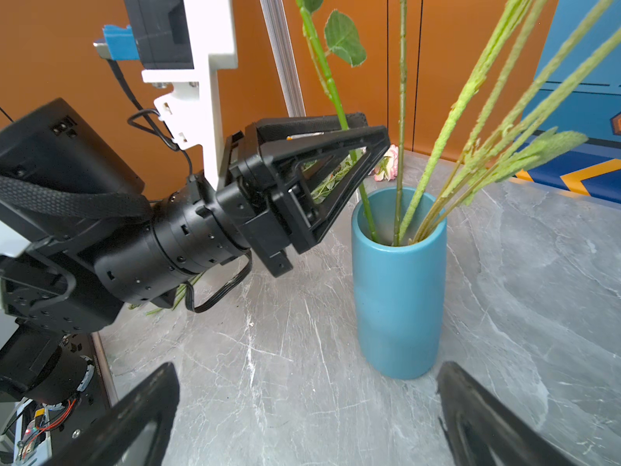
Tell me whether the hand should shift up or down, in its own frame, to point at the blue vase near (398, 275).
down
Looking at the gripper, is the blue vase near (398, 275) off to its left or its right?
right
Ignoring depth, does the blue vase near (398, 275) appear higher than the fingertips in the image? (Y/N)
Y
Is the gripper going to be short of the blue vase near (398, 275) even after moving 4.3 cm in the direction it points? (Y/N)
Y
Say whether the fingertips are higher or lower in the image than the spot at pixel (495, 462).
higher
